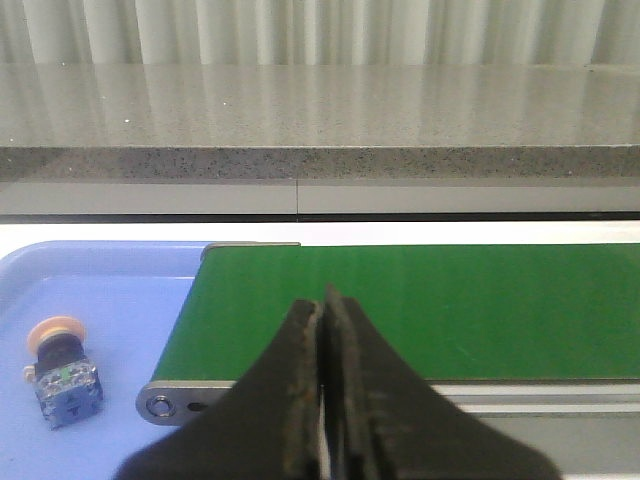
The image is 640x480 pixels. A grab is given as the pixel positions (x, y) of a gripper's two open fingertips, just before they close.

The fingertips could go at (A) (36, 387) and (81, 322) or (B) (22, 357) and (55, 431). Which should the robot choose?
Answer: B

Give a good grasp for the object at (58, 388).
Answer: [[22, 393], [105, 364]]

